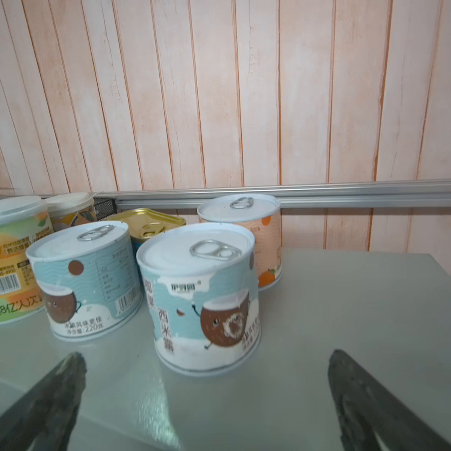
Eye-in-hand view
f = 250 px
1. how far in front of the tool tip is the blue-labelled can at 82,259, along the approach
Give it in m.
about 0.081 m
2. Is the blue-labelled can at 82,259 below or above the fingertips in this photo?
above
